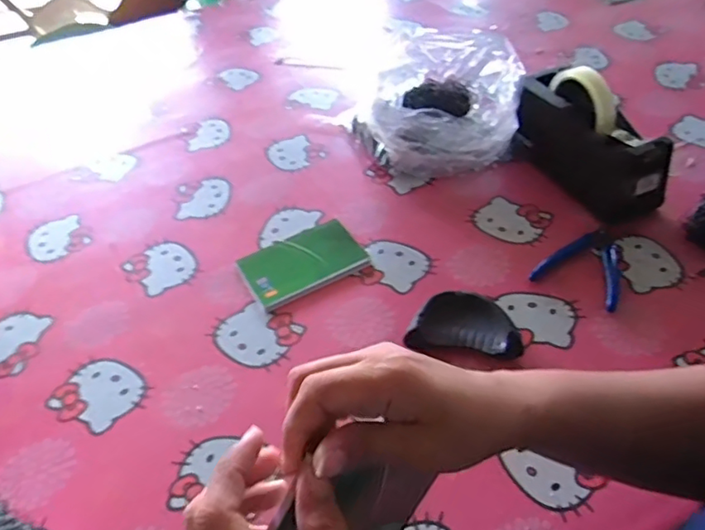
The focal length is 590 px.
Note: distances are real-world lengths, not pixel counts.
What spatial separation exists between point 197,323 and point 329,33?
0.722 m

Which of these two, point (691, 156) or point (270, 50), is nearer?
point (691, 156)

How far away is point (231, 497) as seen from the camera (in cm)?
23.7

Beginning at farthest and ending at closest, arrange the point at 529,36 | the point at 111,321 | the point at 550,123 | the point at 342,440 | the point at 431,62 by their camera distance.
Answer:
the point at 529,36 → the point at 431,62 → the point at 550,123 → the point at 111,321 → the point at 342,440

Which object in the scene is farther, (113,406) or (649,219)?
(649,219)

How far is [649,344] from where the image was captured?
1.794 ft

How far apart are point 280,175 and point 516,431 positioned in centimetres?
55.5

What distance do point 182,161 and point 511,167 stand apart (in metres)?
0.442

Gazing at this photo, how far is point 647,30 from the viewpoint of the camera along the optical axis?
990mm

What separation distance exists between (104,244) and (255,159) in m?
0.226

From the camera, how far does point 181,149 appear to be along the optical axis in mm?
827

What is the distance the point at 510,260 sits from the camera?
2.088 ft

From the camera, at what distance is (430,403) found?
0.887 feet

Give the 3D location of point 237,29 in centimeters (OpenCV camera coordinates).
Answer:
(-21.6, -44.3, 110.2)

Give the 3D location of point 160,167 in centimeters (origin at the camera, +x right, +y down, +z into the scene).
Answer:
(-26.2, -13.3, 80.1)

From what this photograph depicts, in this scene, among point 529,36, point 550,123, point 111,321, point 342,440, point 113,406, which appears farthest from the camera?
point 529,36

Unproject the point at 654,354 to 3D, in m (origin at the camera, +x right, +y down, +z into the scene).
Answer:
(0.279, 0.083, 0.540)

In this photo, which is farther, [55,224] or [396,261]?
[55,224]

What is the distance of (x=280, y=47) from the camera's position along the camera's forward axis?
1.061 m

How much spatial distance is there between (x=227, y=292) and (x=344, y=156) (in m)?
0.271

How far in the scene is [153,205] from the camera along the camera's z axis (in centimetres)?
75.0

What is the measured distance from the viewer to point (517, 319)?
0.579m

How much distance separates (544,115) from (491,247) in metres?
0.182
